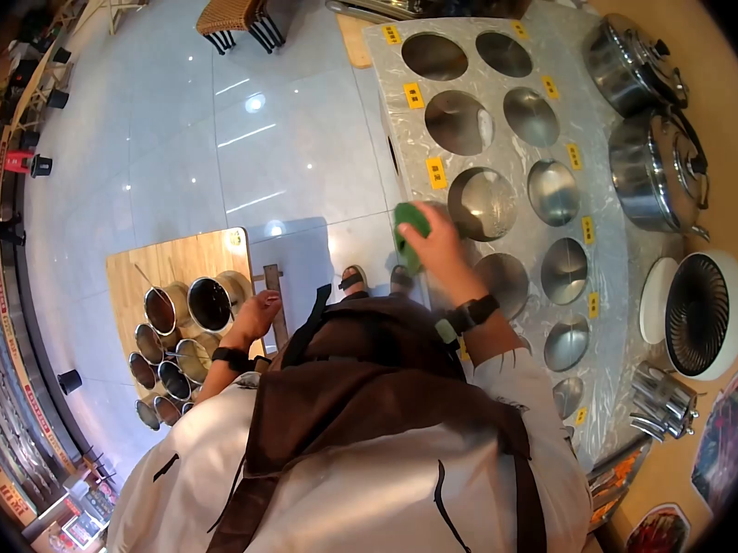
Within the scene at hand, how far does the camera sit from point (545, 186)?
599 millimetres

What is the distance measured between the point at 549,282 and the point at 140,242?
215.0 centimetres

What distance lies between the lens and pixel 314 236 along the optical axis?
1.305m

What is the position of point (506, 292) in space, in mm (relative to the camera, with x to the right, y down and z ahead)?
(350, 44, 666)

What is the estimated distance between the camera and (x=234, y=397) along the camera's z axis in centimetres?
19.0

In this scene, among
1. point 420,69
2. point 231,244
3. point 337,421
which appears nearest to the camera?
point 337,421

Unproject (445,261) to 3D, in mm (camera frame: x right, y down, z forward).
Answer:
(111, -22, 406)

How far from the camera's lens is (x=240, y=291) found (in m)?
0.795

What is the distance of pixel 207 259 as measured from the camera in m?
0.792

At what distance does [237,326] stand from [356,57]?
0.776 m

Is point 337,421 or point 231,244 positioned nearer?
point 337,421

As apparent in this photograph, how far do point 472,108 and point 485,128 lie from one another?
5.9cm

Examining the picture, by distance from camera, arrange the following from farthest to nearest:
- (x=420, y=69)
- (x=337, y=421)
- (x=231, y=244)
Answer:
(x=231, y=244) > (x=420, y=69) > (x=337, y=421)

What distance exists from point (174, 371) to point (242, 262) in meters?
0.486

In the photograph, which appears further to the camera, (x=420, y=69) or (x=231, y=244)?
(x=231, y=244)

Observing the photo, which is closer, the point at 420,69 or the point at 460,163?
the point at 460,163

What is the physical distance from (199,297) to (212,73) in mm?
1516

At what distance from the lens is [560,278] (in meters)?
0.669

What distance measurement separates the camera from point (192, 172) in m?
1.279

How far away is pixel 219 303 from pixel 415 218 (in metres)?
0.667

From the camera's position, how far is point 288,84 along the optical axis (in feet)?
4.156

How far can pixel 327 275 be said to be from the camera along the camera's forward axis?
1313mm

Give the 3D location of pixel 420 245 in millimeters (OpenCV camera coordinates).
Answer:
(77, -46, 416)
